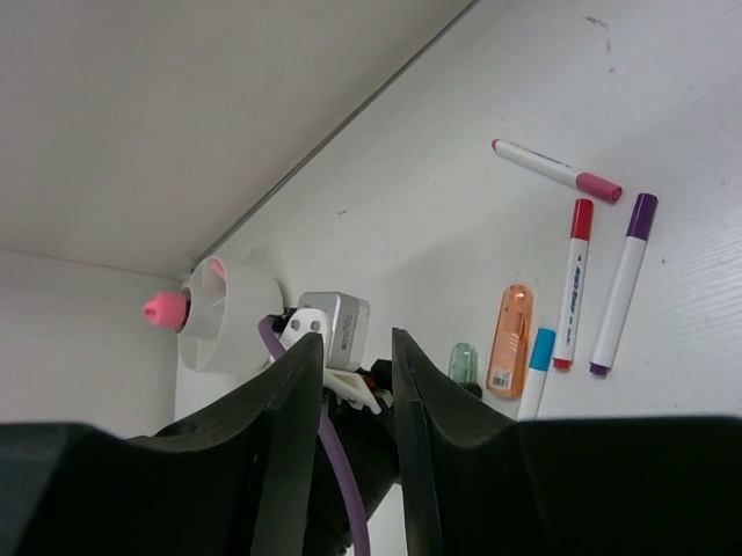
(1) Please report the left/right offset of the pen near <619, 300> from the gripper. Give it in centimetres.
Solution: right 16.7 centimetres
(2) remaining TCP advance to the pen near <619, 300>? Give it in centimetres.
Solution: 10.0 centimetres
